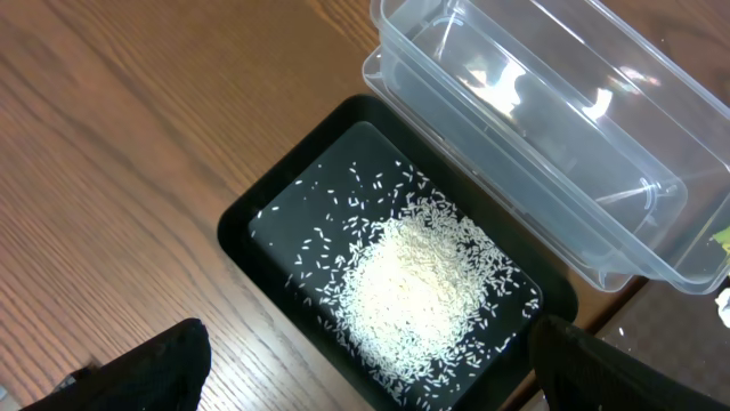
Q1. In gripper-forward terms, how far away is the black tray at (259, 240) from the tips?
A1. roughly 21.9 centimeters

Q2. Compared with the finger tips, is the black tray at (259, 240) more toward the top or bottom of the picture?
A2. top

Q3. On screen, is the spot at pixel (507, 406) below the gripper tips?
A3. yes

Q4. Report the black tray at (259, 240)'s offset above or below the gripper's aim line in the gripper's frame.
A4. down by 10.5 centimeters

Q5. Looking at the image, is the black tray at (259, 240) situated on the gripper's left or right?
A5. left

